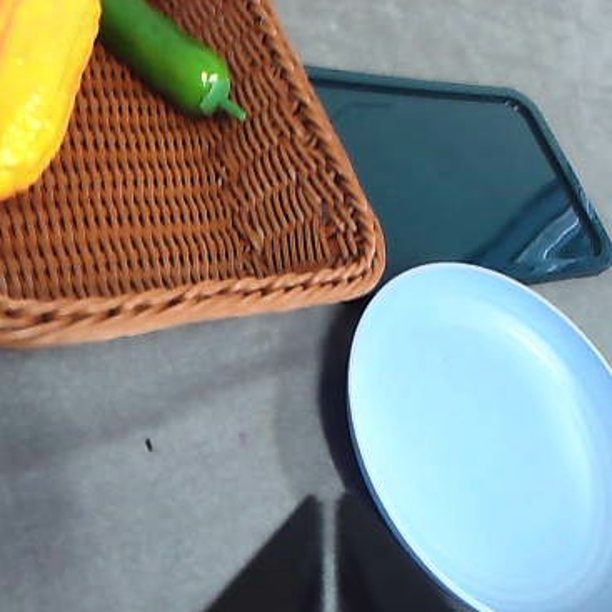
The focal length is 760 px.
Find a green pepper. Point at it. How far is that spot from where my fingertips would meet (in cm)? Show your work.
Where the fingertips would meet: at (337, 514), depth ≈ 12.3 cm
Green pepper: at (144, 40), depth ≈ 37.5 cm
Forward = object depth - fingertip depth = 37.5 - 12.3 = 25.2 cm
Right of the fingertips ≈ -9.3 cm
Down from the fingertips ≈ -17.4 cm
Distance = sqrt(forward^2 + right^2 + down^2) = sqrt(25.2^2 + (-9.3)^2 + (-17.4)^2) = 32.0 cm
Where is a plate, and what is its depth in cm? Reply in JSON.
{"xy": [504, 441], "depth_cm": 41.9}
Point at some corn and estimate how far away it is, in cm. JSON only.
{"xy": [25, 72], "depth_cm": 30.3}
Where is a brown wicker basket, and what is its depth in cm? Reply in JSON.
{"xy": [160, 300], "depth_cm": 27.6}
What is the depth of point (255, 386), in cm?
35.7
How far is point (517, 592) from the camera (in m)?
0.371
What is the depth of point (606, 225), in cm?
58.6
